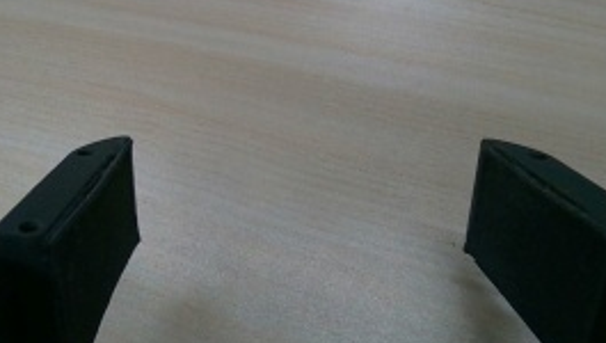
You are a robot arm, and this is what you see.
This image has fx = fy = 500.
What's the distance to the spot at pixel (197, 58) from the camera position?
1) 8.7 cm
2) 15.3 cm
2
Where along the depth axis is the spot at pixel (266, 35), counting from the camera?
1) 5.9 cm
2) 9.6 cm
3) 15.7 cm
3
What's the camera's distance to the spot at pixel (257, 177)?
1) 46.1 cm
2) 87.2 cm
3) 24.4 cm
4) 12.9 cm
4
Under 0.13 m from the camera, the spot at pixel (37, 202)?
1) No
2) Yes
2
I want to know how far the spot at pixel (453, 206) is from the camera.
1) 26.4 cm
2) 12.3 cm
2
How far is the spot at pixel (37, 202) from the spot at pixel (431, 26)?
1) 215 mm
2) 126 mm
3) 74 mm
2
